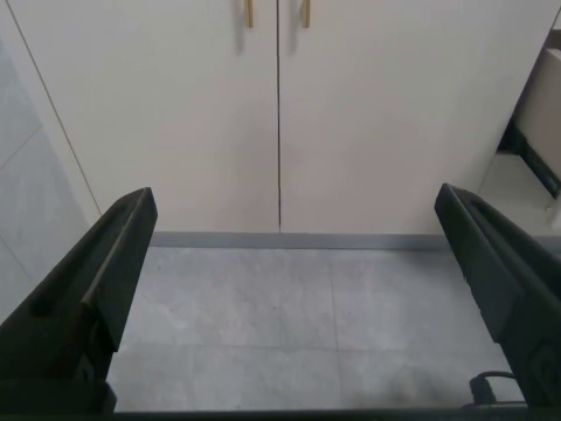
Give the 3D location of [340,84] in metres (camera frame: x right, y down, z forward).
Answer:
(0.100, -0.210, 0.635)

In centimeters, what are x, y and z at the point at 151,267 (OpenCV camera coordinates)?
(-32.7, 14.4, 94.2)

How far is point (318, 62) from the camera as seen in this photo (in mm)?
610

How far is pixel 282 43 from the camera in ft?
1.939

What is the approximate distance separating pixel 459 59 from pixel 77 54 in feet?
2.022

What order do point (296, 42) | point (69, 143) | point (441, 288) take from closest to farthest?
point (296, 42) < point (69, 143) < point (441, 288)

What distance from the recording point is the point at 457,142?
0.708 meters

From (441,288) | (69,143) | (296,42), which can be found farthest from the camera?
(441,288)

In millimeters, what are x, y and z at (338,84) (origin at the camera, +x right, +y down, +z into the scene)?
(96, -210, 635)

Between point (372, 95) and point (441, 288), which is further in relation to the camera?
point (441, 288)

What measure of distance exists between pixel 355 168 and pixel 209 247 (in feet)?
1.457

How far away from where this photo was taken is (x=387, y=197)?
804 millimetres

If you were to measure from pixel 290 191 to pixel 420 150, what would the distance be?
0.266 metres

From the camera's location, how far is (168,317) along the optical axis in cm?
84.3

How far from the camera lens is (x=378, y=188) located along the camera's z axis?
0.787 meters

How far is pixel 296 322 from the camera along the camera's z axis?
836mm

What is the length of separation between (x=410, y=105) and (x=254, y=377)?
0.591 metres

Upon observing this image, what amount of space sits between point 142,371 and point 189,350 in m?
0.102

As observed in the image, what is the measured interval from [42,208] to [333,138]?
56.5cm

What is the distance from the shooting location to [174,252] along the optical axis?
98.1cm

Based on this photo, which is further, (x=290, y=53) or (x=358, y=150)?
(x=358, y=150)

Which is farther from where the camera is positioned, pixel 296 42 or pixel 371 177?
pixel 371 177

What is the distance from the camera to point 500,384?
73.8cm
